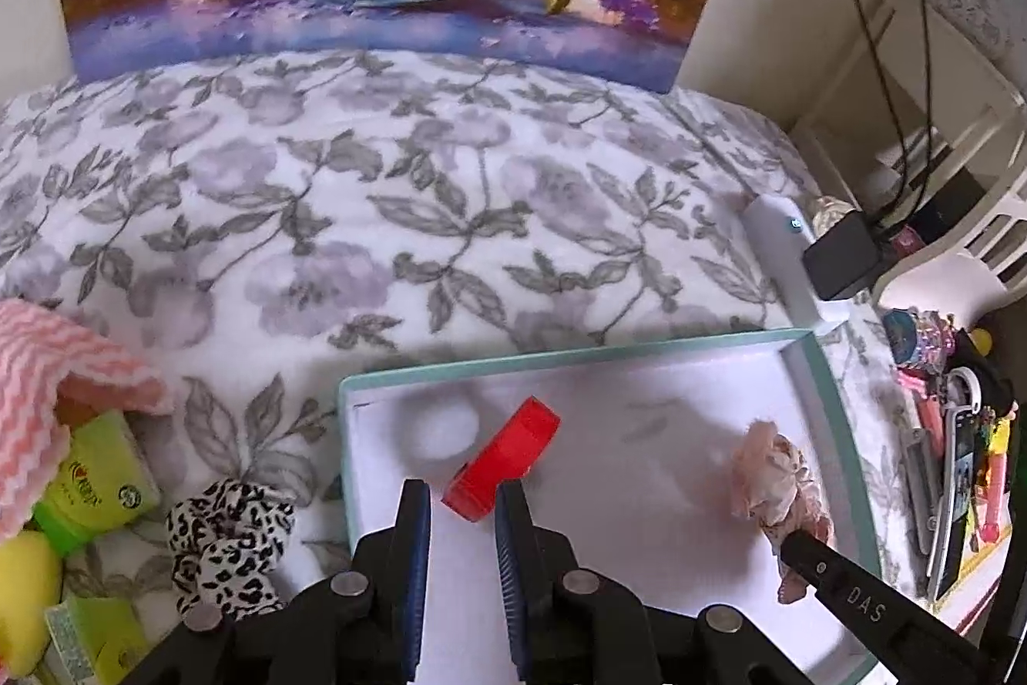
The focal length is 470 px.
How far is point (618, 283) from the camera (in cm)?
26.8
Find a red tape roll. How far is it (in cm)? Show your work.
Location: (505, 452)
Endpoints: (455, 512), (551, 409)
Size in the image = √((551 - 455)² + (512 - 409)²) = 141 px
Physical size ≈ 5.8 cm
Depth = focal length × physical size / size in the image = 470 × 5.8 / 141 = 19.3 cm
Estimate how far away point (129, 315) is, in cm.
21.4
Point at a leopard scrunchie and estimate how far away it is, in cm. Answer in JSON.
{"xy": [228, 537], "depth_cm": 15.7}
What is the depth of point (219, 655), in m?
0.06
